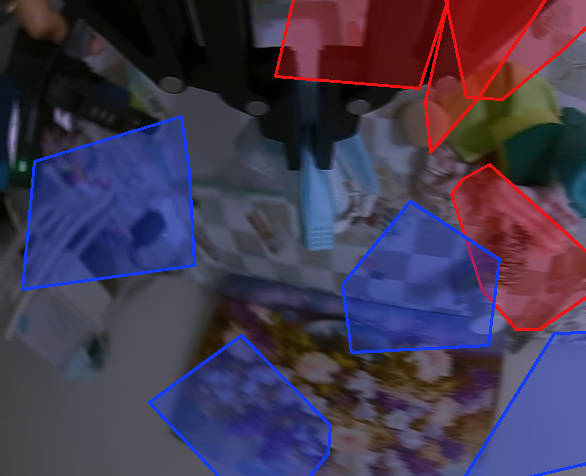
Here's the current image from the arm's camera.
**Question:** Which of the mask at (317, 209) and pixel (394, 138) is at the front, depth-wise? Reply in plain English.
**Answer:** Checking the mask at (317, 209) against pixel (394, 138), the one with less depth is the mask at (317, 209).

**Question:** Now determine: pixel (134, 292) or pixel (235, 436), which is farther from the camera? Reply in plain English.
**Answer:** Of pixel (134, 292) and pixel (235, 436), the one farther from the camera is pixel (134, 292).

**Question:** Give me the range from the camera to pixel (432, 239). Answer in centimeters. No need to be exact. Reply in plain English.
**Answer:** From where the picture was taken, pixel (432, 239) is about 35cm away.

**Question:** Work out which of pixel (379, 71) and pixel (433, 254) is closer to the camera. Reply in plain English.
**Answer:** Out of pixel (379, 71) and pixel (433, 254), closest to the camera is pixel (379, 71).

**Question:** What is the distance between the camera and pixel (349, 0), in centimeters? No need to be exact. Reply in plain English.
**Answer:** From the viewpoint of this photo, pixel (349, 0) is 19cm away.

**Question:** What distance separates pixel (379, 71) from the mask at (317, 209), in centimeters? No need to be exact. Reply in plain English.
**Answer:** distance from pixel (379, 71) to the mask at (317, 209) is roughly 7cm

